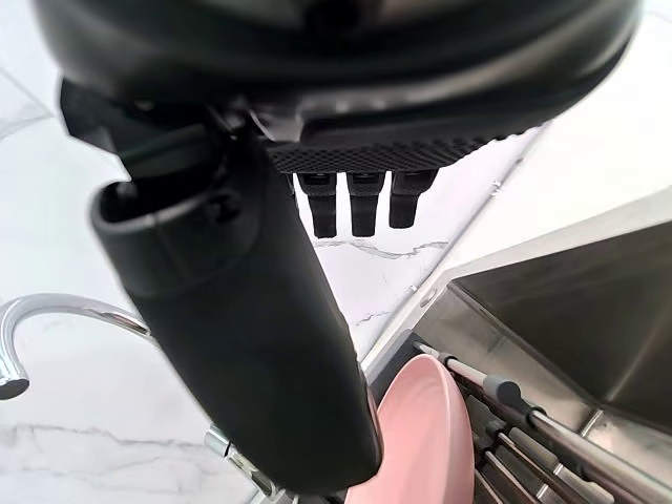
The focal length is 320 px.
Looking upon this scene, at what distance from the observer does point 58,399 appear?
0.470 m

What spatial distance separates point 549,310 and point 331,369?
210mm

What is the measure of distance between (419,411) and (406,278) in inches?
10.87

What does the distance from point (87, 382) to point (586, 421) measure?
2.082 ft

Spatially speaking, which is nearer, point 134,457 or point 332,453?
point 332,453

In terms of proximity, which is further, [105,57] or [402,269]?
[402,269]

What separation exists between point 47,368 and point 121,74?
62.5 centimetres

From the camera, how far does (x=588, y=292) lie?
0.169m

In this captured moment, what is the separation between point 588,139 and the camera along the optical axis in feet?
1.280

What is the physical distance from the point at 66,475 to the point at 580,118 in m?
0.880

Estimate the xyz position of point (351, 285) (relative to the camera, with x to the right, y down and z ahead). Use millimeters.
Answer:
(17, 47, 499)

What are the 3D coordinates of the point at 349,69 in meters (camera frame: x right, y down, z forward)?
(0.001, -0.026, 0.044)

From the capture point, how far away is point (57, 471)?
457mm

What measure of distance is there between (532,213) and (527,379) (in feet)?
0.696

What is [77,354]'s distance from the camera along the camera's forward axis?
18.78 inches

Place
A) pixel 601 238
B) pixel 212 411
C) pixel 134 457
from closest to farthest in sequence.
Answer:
1. pixel 212 411
2. pixel 601 238
3. pixel 134 457

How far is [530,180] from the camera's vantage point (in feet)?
1.491

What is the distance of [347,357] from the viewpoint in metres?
0.069

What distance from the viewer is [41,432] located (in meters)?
0.464

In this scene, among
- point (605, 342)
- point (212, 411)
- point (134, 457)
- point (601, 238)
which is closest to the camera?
point (212, 411)

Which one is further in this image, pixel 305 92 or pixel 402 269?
pixel 402 269

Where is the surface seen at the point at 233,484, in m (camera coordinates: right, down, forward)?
(-0.153, 0.330, 0.457)

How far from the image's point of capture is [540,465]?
0.162 metres
